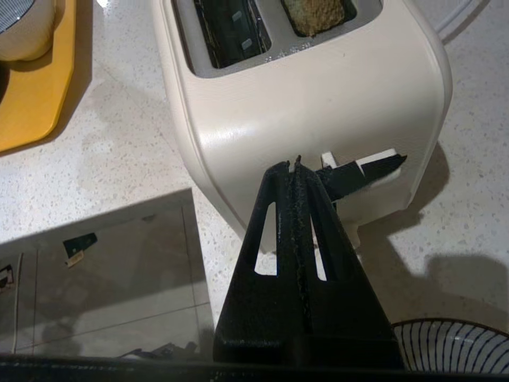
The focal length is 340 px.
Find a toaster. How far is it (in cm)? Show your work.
Position in the image: (333, 97)
Edge pixels: (173, 122), (442, 122)
Apparent span = 442 − 173 = 269 px
Real span ≈ 12.2 cm
Distance = focal length × real span / apparent span = 340 × 12.2 / 269 = 15.4 cm
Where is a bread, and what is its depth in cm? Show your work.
Position in the image: (310, 17)
Edge pixels: (290, 18), (343, 18)
Apparent span = 343 − 290 = 53 px
Real span ≈ 2.6 cm
Distance = focal length × real span / apparent span = 340 × 2.6 / 53 = 16.7 cm
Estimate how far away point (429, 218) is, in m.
0.279
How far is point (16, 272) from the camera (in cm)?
141.9
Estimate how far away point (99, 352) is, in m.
1.200
